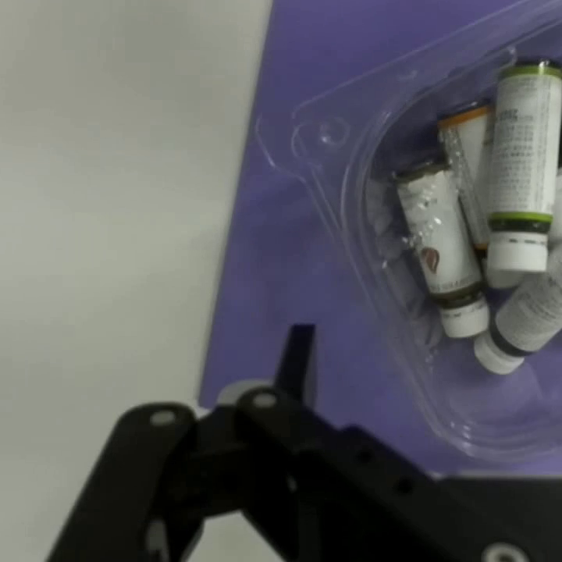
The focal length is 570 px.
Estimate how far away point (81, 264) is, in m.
0.283
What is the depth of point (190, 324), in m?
0.286
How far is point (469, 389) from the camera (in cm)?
28.0
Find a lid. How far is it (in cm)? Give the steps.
Pixel: (496, 360)
Edge pixels: (475, 341), (514, 370)
Size in pixels = √((514 − 475)² + (370 − 341)²) = 49 px
True size ≈ 2.2 cm
Distance from the camera = focal length × true size ÷ size in pixels = 570 × 2.2 ÷ 49 = 25.6 cm
